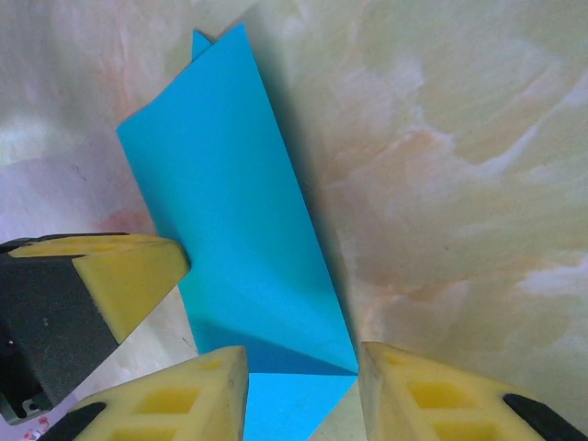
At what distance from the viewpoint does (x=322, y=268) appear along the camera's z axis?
10.0cm

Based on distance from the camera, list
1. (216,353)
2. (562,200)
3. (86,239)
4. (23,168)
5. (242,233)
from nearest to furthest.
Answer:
(562,200), (216,353), (242,233), (86,239), (23,168)

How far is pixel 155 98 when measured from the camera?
12.9cm

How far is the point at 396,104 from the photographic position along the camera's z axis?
0.073 meters

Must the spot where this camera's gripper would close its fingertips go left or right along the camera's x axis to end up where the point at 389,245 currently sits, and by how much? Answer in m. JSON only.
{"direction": "right", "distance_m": 0.020}

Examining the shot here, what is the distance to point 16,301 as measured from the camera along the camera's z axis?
12.3 cm

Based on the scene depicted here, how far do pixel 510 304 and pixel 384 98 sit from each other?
49mm

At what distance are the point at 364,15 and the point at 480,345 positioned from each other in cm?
7.4

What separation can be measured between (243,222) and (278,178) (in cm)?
2.4

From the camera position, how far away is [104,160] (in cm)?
18.0

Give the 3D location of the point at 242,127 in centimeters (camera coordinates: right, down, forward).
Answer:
(-1.6, -2.7, 10.2)

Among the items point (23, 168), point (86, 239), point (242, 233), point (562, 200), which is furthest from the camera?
point (23, 168)

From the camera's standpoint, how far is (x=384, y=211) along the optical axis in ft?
0.272

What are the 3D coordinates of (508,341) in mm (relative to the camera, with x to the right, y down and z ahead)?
(44, 25, 74)

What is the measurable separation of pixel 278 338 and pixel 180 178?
6.8cm

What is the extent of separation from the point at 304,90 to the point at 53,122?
7.60 inches

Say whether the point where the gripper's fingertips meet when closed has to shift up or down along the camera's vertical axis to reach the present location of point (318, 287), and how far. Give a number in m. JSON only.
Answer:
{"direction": "up", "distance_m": 0.017}

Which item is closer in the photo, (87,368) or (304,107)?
(304,107)

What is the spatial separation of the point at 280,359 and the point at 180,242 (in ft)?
0.210

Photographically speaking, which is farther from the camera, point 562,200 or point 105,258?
point 105,258

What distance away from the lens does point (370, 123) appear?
0.255ft

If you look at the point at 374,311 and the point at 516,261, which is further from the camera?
the point at 374,311

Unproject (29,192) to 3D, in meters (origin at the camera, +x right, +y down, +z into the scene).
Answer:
(-0.234, -0.025, 0.311)

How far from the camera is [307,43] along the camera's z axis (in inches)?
3.20

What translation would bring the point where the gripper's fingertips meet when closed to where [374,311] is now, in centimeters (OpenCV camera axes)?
(1.9, -1.2, 0.3)

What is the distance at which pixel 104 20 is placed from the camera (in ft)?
0.443

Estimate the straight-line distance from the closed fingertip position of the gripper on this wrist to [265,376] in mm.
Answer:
53
